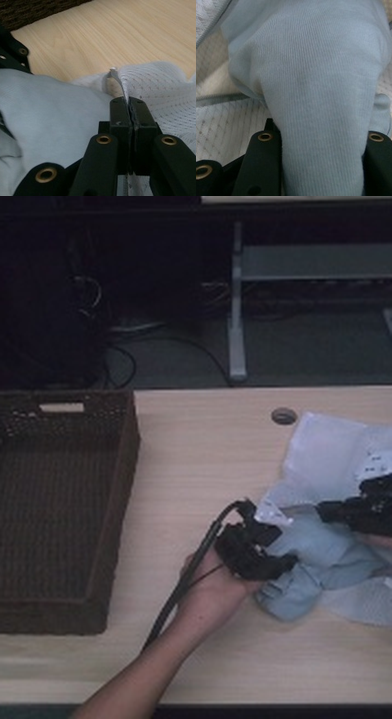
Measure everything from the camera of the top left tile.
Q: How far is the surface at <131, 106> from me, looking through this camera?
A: roughly 0.10 meters
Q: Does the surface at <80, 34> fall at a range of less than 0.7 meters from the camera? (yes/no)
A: yes
